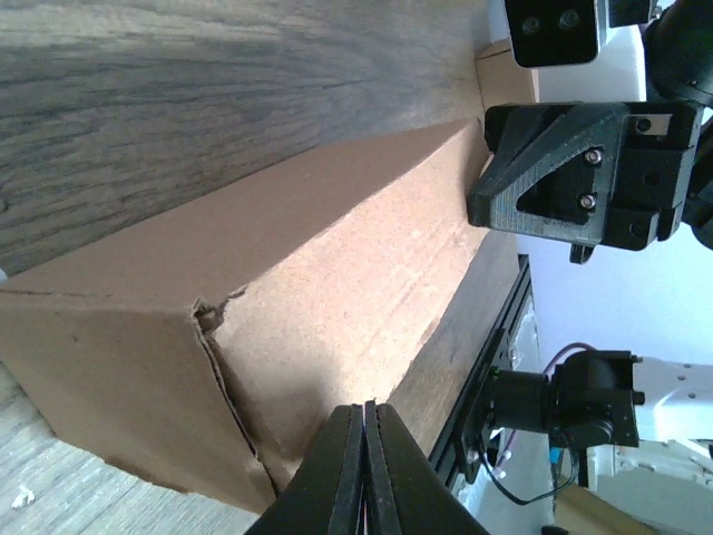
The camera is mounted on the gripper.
> When you look at this photo, can you tell me which of the two, point (x=361, y=461) or point (x=189, y=33), is positioned farther away from the camera that took it?
Options: point (x=189, y=33) | point (x=361, y=461)
point (x=189, y=33)
> When you look at this photo, can you tell me which of the two, point (x=309, y=140) or point (x=23, y=265), is positioned farther away from the camera that took it?
Options: point (x=309, y=140) | point (x=23, y=265)
point (x=309, y=140)
> When you look at this photo, can you tell me which of the two, point (x=98, y=99) or point (x=6, y=249), is positioned farther away from the camera that took it?
Options: point (x=6, y=249) | point (x=98, y=99)
point (x=98, y=99)
> In this photo, does point (x=276, y=372) lie less than 200 millimetres from the point the shot was taken from?
Options: Yes | No
Yes
> How far from point (x=6, y=249) is point (x=276, y=372)?
Options: 145 millimetres | 67 millimetres | 213 millimetres | 99 millimetres
99 millimetres
